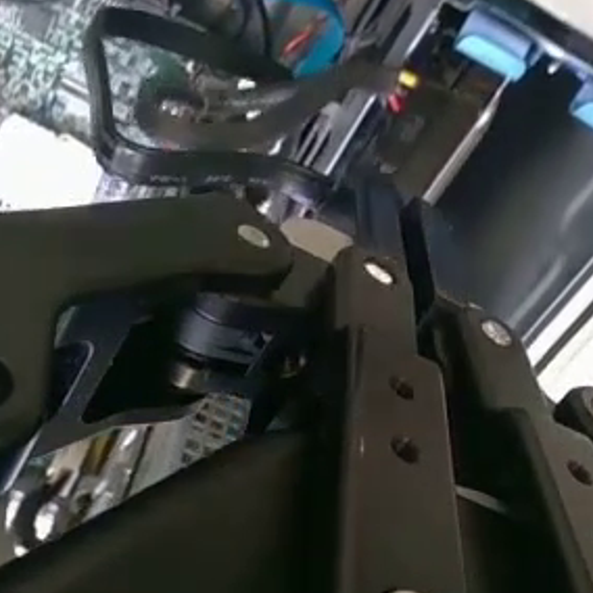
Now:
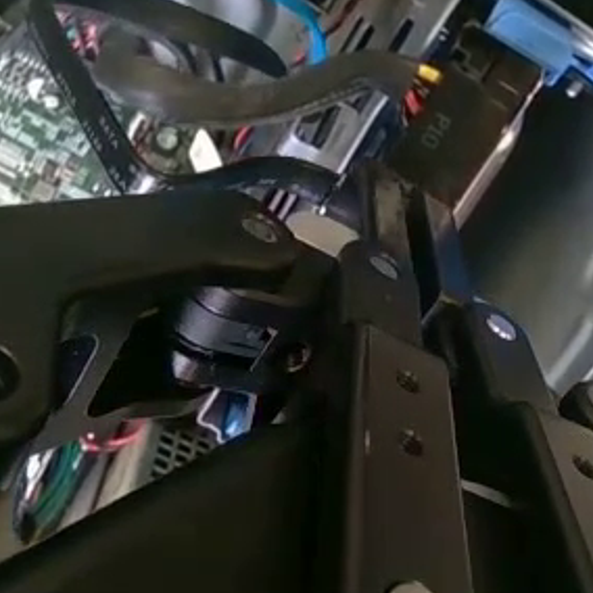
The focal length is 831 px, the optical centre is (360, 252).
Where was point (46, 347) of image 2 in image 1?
on the gripper
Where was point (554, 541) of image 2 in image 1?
on the gripper
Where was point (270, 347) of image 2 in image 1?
moved
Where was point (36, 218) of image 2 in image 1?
on the gripper
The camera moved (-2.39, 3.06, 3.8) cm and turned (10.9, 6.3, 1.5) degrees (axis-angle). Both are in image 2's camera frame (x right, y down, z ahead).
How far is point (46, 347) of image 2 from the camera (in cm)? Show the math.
Same point in image 1: it moves with the camera, so can't triangulate
Estimated depth ≈ 7.6 cm
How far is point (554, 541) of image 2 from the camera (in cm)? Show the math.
Same point in image 1: it moves with the camera, so can't triangulate
Estimated depth ≈ 8.3 cm
